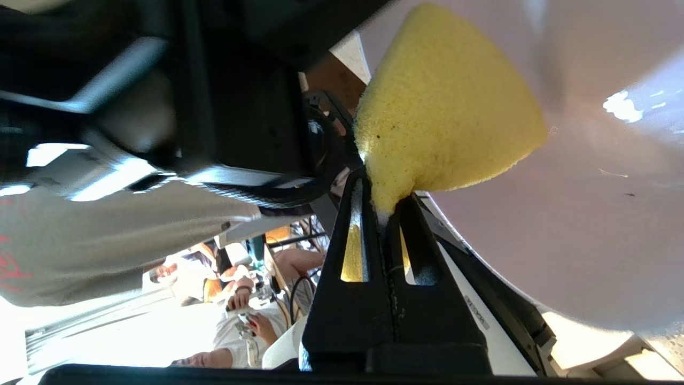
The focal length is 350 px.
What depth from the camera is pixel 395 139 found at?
0.11m

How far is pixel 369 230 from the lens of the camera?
107mm

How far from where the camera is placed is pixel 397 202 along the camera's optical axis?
118mm

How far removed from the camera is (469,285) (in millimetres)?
408

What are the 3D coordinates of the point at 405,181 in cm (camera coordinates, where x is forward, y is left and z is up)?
(11.5, -2.1, 0.4)

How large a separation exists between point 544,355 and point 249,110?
44.9 cm

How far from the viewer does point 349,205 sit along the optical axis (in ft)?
0.40

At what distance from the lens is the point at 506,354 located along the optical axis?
0.36 m

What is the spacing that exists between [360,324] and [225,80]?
7.4 cm

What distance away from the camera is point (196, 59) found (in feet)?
0.30

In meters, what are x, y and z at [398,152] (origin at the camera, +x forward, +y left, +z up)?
(0.113, -0.019, 0.013)

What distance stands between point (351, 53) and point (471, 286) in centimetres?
30.7

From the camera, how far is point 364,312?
77 millimetres

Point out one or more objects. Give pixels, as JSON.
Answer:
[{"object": "yellow sponge", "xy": [443, 107]}]

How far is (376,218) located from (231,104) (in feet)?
0.18
